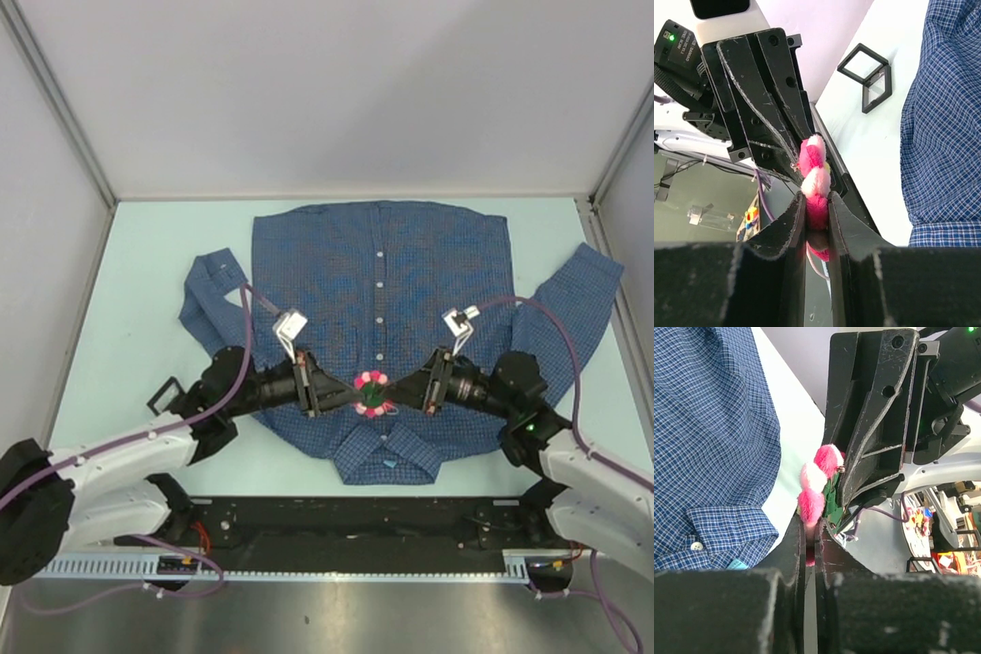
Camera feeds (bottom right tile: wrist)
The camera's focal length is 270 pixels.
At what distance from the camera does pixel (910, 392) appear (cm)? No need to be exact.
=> 19
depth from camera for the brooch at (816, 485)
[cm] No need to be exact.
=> 13
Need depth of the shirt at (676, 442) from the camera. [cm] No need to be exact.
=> 30
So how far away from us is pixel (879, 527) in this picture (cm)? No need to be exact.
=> 70
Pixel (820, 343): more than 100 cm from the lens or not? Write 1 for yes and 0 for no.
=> 0
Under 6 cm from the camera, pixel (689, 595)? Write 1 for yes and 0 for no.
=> 1
